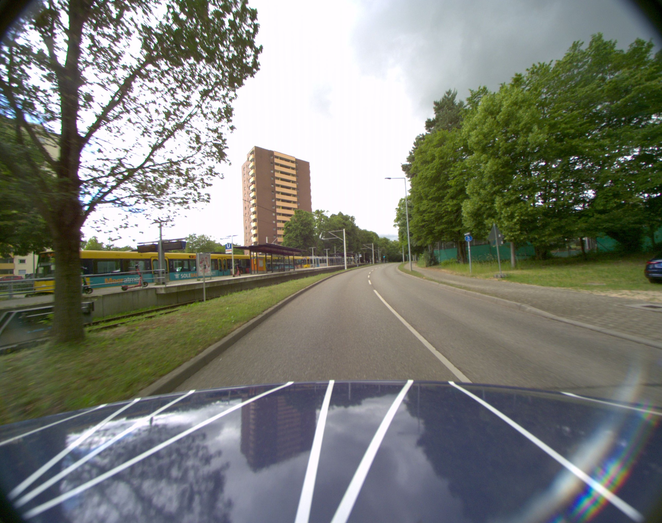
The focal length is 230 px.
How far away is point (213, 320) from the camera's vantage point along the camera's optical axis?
20.1 feet

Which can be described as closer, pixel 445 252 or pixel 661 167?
pixel 661 167

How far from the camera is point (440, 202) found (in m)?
22.1

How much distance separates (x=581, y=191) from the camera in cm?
1471

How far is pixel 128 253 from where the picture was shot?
1674 cm

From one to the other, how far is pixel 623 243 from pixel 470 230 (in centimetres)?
946

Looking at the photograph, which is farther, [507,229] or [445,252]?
[445,252]

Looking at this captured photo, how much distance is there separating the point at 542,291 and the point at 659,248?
1415 cm

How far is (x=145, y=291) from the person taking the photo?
11.9m

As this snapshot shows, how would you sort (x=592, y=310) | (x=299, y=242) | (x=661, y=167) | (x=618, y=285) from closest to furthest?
(x=592, y=310)
(x=618, y=285)
(x=661, y=167)
(x=299, y=242)

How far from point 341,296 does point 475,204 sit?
11.9m

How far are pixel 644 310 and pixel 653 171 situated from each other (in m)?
12.8

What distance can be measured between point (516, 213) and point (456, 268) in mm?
6502

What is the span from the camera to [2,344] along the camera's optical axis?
19.7 ft

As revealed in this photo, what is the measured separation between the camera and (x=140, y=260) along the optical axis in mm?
19518

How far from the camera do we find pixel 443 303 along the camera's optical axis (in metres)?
8.21

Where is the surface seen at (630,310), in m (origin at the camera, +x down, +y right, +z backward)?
(1.16, 7.40, -5.77)

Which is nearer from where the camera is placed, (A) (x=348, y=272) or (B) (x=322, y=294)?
(B) (x=322, y=294)

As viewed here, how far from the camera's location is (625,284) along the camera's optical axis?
9.42 meters

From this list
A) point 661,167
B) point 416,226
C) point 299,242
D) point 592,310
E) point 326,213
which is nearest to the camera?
point 592,310

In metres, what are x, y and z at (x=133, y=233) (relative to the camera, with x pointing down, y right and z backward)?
(-0.70, -4.60, -5.37)

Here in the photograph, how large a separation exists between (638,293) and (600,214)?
30.6ft

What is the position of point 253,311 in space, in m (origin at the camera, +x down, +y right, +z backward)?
(1.46, -2.41, -7.12)
